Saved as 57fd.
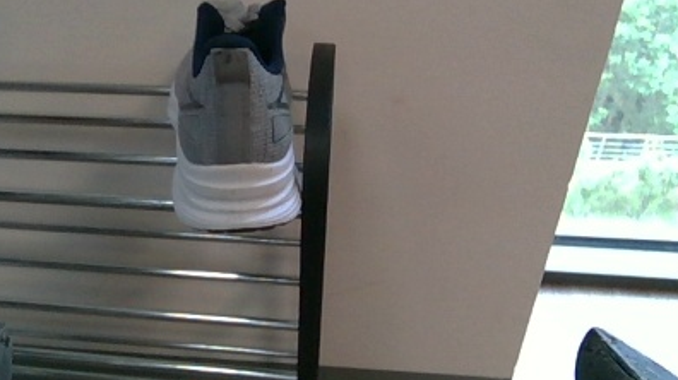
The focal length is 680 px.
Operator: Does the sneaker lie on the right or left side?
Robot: left
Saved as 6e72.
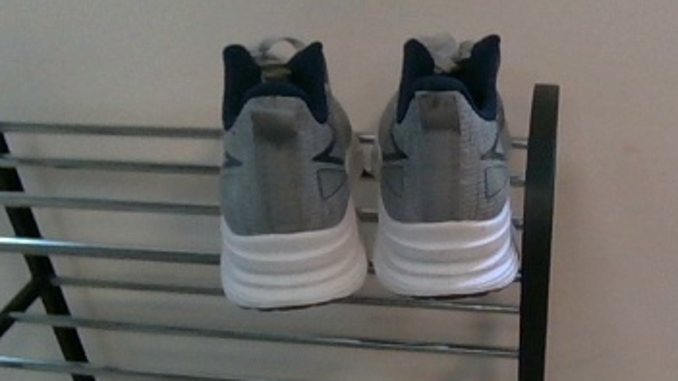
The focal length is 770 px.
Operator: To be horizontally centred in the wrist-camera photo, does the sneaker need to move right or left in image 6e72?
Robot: left
